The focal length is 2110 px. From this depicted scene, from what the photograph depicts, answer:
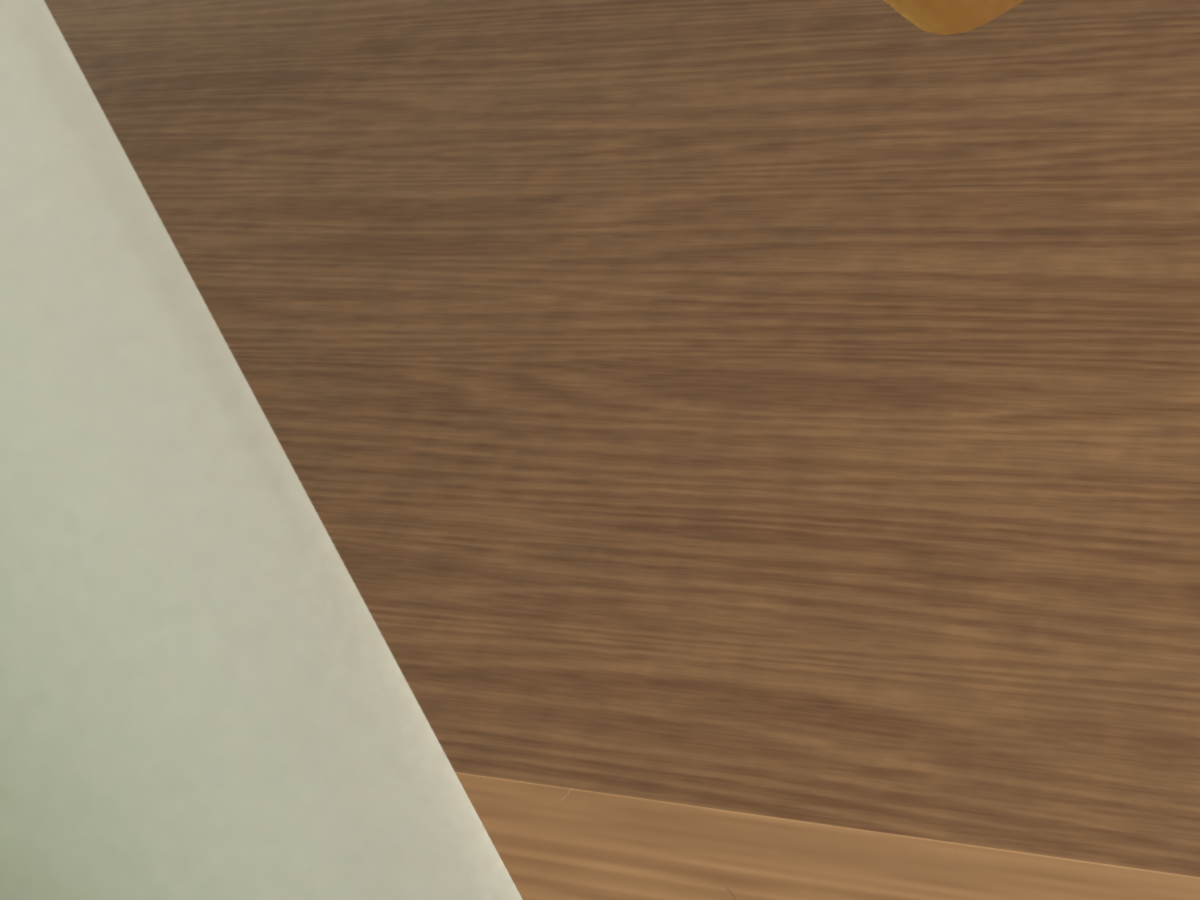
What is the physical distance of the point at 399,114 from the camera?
2.785 meters

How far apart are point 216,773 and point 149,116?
2894mm

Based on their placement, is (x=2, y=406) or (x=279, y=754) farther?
(x=279, y=754)

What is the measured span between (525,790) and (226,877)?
0.470 meters

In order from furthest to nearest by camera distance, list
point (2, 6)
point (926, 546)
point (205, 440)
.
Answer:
point (926, 546) → point (205, 440) → point (2, 6)

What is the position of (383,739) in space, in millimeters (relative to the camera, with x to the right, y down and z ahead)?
(-24, 32, 237)

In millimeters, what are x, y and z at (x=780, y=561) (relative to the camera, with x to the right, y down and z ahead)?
(167, 103, 1958)

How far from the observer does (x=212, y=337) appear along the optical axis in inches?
8.51

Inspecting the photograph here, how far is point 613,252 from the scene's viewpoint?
7.889ft

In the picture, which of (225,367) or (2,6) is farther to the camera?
(225,367)

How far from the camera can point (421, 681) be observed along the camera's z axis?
1.987 metres

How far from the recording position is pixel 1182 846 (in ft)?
5.259

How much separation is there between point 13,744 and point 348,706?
0.042 metres

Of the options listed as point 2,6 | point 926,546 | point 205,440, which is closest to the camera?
point 2,6

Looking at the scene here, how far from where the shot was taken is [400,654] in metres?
2.023

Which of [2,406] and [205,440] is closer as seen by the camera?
[2,406]

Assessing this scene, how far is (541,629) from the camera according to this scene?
6.526ft

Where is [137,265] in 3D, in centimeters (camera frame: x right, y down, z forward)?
(-4.3, -1.7, 19.7)

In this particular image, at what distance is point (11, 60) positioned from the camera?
0.595ft

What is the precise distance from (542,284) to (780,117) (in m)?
0.361

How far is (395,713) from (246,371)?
7.378 feet

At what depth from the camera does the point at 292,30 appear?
305.9 centimetres
